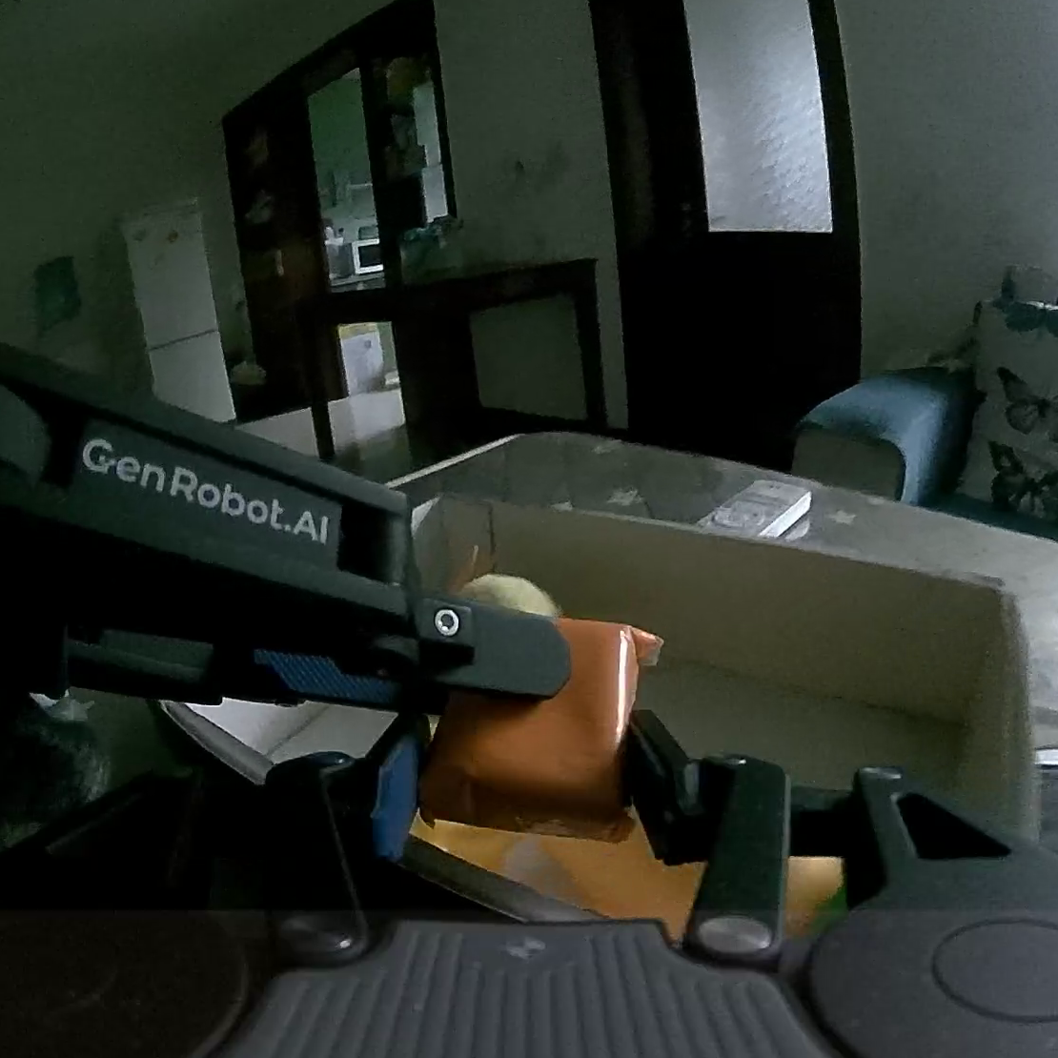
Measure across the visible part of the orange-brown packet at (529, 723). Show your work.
Real span ≈ 3.3 cm
Opposite edges: (445, 710), (622, 739)
Apparent span = sqrt((622 - 445)^2 + (739 - 710)^2) = 179 px
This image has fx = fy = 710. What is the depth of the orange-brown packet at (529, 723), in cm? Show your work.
Depth = focal length * real span / apparent span = 710 * 3.3 / 179 = 13.1 cm
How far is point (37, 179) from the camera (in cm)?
304.5
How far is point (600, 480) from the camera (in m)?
0.580
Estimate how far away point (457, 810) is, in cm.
12.2
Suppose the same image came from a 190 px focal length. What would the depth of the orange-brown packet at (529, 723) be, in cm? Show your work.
Depth = focal length * real span / apparent span = 190 * 3.3 / 179 = 3.5 cm
